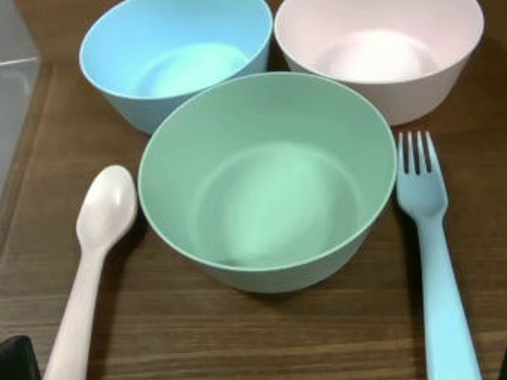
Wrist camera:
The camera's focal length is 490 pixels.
For the blue cup to end up at the teal bowl seen at [267, 173], does it shift right or left?
Options: left | right

right

Does the blue cup need to move down or up in the image so that it reaches the teal bowl seen at [267, 173]?
Options: up | down

down

